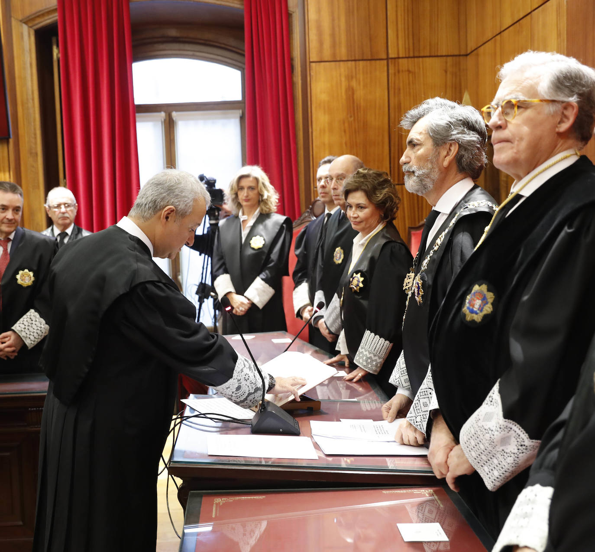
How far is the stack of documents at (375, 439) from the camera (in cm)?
157.4
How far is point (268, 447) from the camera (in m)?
1.519
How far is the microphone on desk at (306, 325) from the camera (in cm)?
321.7
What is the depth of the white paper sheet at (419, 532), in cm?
111.9
